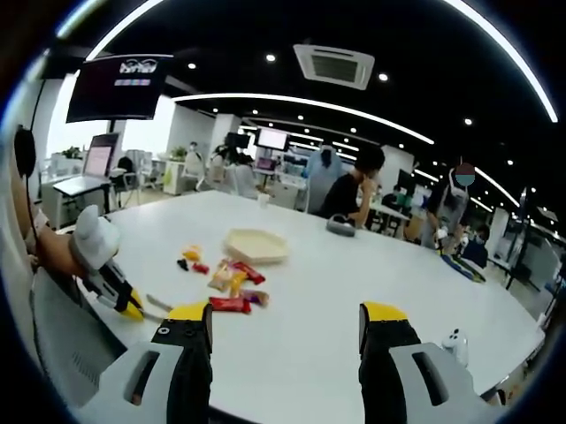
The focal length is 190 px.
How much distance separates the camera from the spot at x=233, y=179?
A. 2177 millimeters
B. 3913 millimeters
A

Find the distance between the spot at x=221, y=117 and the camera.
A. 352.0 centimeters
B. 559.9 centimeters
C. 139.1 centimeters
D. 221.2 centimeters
B

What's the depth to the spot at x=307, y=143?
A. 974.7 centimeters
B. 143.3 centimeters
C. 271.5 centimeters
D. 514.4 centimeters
D

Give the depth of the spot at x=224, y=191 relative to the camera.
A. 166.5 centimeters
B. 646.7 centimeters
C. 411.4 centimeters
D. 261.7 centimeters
D

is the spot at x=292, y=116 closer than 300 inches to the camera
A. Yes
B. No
A

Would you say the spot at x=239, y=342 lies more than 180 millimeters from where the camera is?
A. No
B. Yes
B

